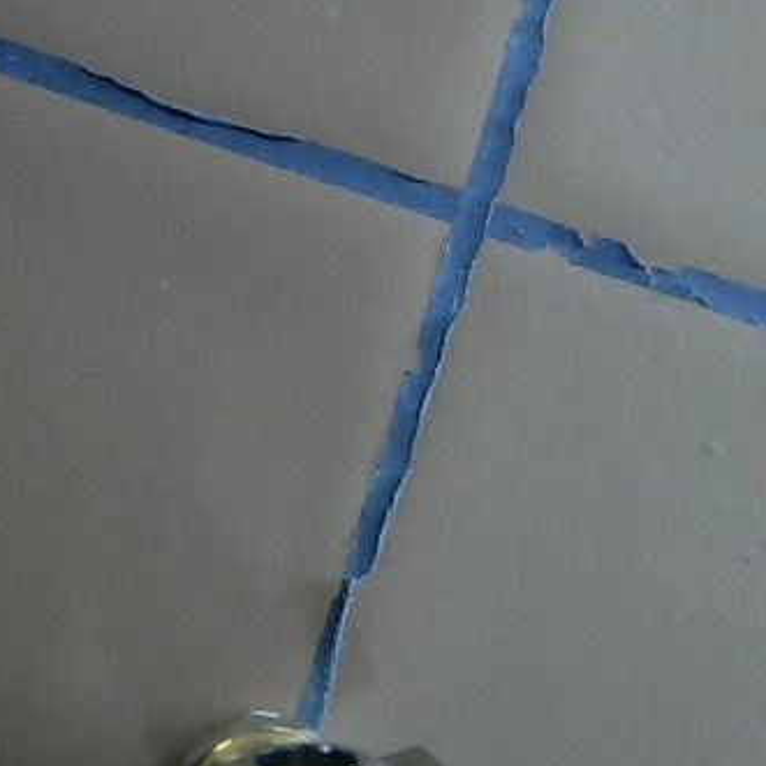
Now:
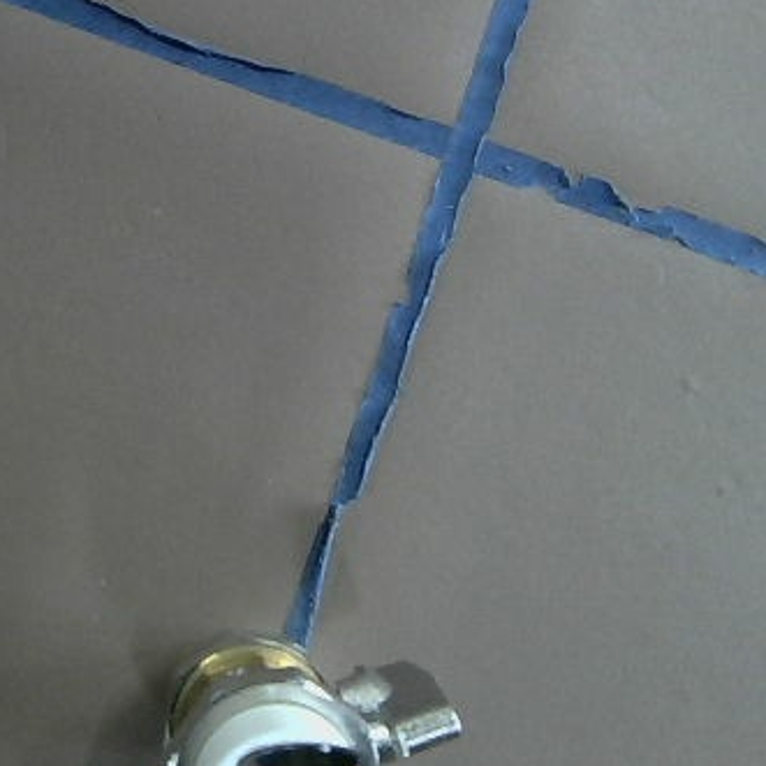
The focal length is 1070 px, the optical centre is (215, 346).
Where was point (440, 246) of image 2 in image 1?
[452, 312]
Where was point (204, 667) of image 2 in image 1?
[217, 754]
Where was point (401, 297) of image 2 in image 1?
[413, 365]
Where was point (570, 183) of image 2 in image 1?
[584, 245]
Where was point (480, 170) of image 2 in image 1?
[491, 233]
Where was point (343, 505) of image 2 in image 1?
[357, 579]
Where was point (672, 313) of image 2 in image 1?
[693, 376]
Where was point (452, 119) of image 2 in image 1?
[462, 182]
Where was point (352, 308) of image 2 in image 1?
[363, 378]
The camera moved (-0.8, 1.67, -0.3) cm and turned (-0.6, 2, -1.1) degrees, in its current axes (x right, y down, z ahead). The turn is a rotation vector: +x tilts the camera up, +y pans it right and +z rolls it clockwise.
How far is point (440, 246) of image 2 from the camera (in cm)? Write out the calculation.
In image 1: (452, 312)
Lens distortion: small
Corrected for the turn = (452, 312) rotated by (0.6, -2, 1.1) degrees = (414, 305)
Parallax in y = 305 - 246 = 59 px
Pixels from centre = 305 - 346 = -41 px
Depth = (focal length * move down - pixels from centre * move ahead) / parallax = (1070 * 1.67 - (-41) * (-0.3)) / 59 = (1786.9 - 12.3) / 59 = 1774.6 / 59 = 30.1 cm
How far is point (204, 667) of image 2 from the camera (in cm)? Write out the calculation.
In image 1: (217, 754)
Lens distortion: small
Corrected for the turn = (217, 754) rotated by (0.6, -2, 1.1) degrees = (172, 741)
Parallax in y = 741 - 667 = 74 px
Pixels from centre = 741 - 346 = 395 px
Depth = (focal length * move down - pixels from centre * move ahead) / parallax = (1070 * 1.67 - 395 * (-0.3)) / 74 = (1786.9 - (-118.5)) / 74 = 1905.4 / 74 = 25.7 cm
